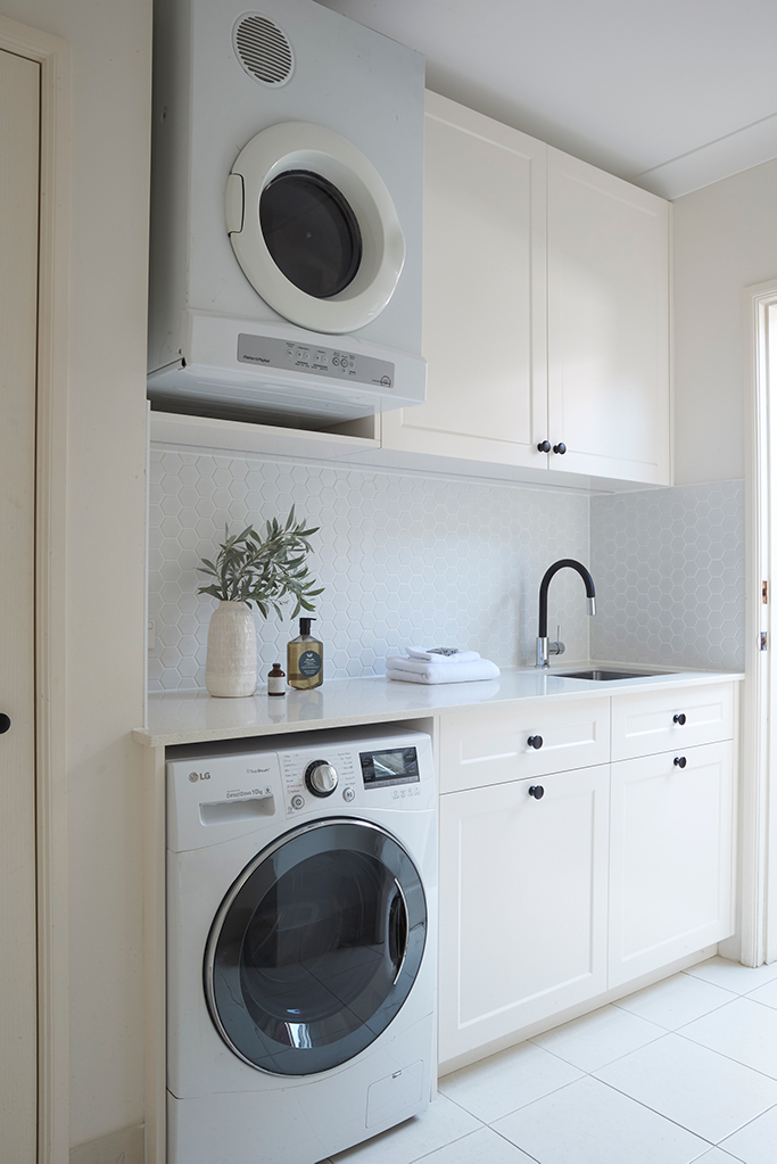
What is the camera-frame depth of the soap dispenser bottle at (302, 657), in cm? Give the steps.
Edge pixels: (305, 617), (305, 689)
Real size across the line of sight ≈ 18.9 cm
Apparent size = 689 − 617 = 72 px
Focal length ≈ 800 px
Depth = focal length × real size / apparent size = 800 × 18.9 / 72 = 210.0 cm
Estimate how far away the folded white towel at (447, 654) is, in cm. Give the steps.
Edge pixels: (406, 653), (480, 656)
Real size across the line of sight ≈ 21.5 cm
Apparent size = √((480 − 406)² + (656 − 653)²) = 74 px
Depth = focal length × real size / apparent size = 800 × 21.5 / 74 = 232.4 cm
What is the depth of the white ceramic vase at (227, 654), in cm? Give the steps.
Edge pixels: (232, 600), (229, 697)
Real size across the line of sight ≈ 23.2 cm
Apparent size = √((232 − 229)² + (697 − 600)²) = 97 px
Depth = focal length × real size / apparent size = 800 × 23.2 / 97 = 191.3 cm
